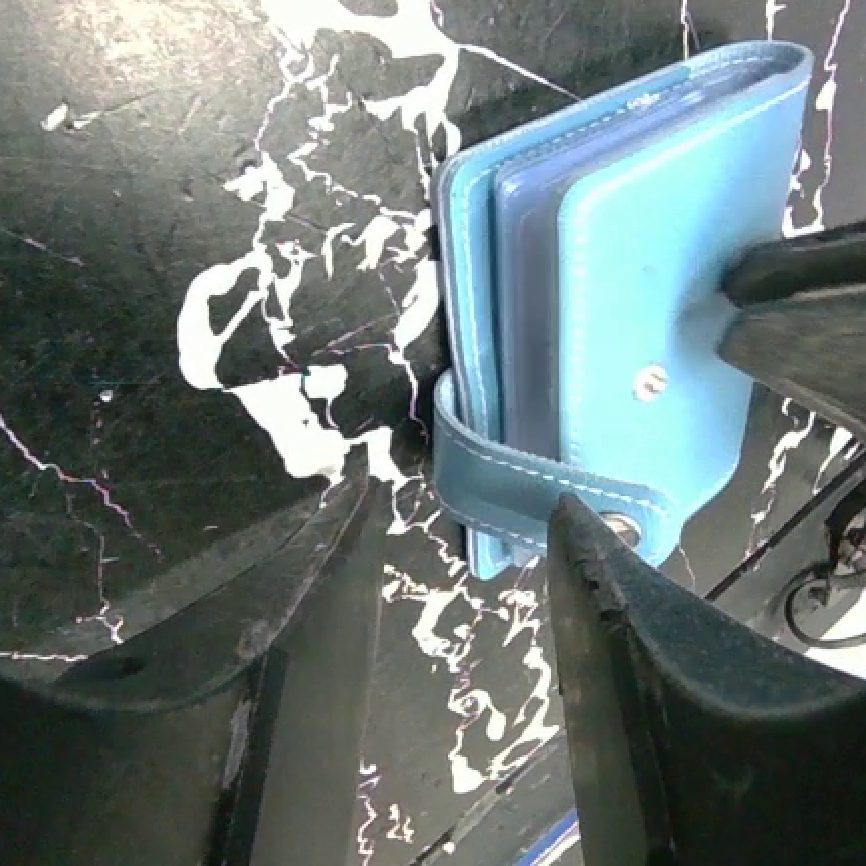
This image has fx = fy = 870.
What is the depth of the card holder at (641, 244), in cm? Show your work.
Real size ≈ 7.5 cm
Edge pixels: (621, 514), (625, 82)
Size in pixels = √((625 − 621)² + (514 − 82)²) = 432 px
Depth = focal length × real size ÷ size in pixels = 870 × 7.5 ÷ 432 = 15.1 cm
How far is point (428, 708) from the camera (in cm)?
22.3
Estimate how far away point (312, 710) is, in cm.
8.5
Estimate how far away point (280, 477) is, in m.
0.149
